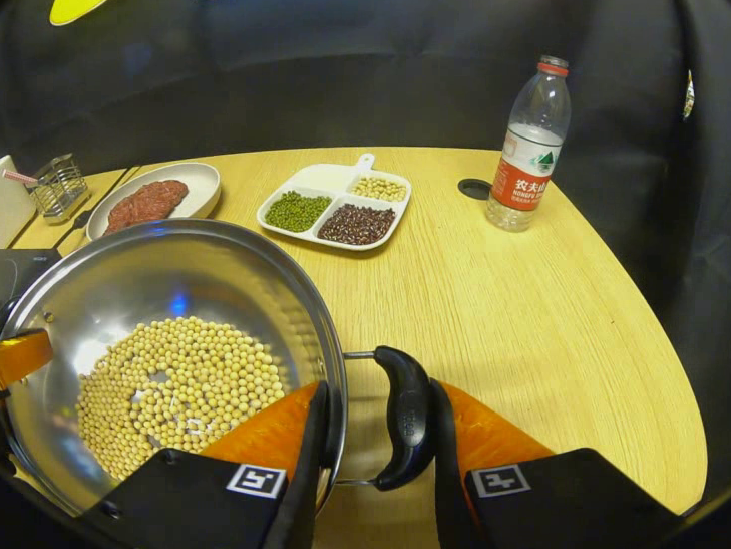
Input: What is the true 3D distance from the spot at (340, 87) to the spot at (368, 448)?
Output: 0.549 m.
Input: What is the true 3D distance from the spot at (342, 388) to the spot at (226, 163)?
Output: 0.508 m.
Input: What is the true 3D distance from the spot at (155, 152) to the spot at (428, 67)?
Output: 0.555 m.
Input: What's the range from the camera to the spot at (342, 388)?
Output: 0.131 m.
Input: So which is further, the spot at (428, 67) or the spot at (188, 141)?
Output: The spot at (188, 141).
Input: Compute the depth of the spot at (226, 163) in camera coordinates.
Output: 0.492 m.
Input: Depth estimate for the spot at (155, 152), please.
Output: 0.513 m.
